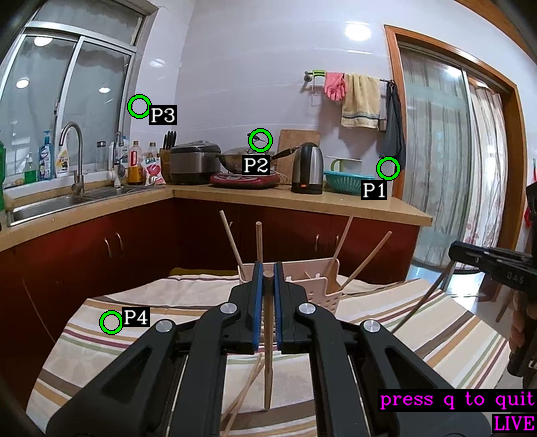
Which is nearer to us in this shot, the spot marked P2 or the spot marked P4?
That would be the spot marked P4.

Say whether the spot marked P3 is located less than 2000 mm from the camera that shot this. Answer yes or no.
yes

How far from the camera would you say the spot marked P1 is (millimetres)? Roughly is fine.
Roughly 931 mm.

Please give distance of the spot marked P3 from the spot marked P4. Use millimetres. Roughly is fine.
Straight line: 1446 mm.

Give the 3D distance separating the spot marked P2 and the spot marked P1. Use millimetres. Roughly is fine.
approx 674 mm

